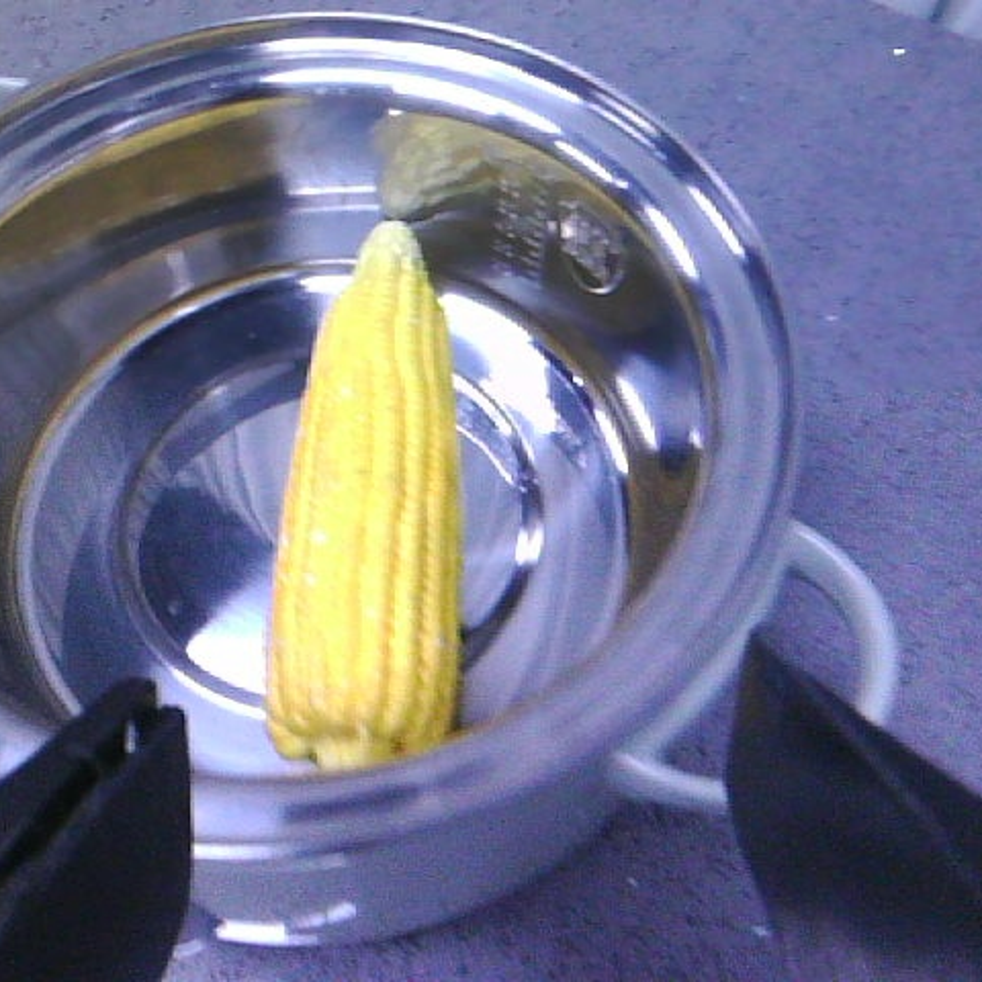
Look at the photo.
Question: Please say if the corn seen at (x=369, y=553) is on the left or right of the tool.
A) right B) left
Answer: B

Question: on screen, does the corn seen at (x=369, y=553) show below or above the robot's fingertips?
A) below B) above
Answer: B

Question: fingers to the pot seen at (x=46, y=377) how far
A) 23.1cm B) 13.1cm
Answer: A

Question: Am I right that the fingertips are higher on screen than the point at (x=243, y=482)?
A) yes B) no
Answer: B

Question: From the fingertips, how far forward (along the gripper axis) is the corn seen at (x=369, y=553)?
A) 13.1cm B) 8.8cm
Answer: A

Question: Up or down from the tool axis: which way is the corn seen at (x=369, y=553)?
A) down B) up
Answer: A

